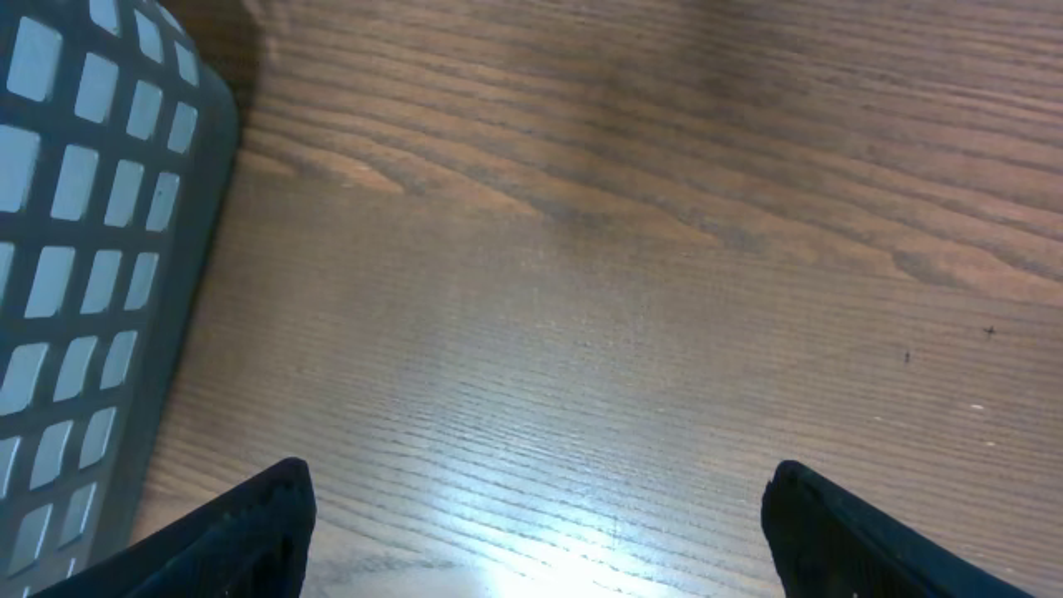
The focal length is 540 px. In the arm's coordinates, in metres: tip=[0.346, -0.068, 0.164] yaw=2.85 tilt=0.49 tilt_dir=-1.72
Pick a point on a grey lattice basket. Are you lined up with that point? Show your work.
Grey lattice basket: at (117, 105)
Going straight down, the gripper lands at: (561, 377)
Error right in the picture ≈ -0.163 m
Error up in the picture ≈ 0.108 m
Picture right, in the arm's axes = (cos(yaw), sin(yaw)) = (cos(2.85), sin(2.85)) = (-0.958, 0.287)
Picture up, in the arm's axes = (-sin(yaw), cos(yaw)) = (-0.287, -0.958)
Move = error right * picture right + error up * picture up = -0.163 * (-0.958, 0.287) + 0.108 * (-0.287, -0.958) = (0.125, -0.150) m
New position = tip + move = (0.346, -0.068) + (0.125, -0.150) = (0.471, -0.218) m
Distance to move = sqrt(0.125^2 + (-0.150)^2) = 0.195 m
Lined up (within 0.02 m)? 0.195 >= 0.02, so no
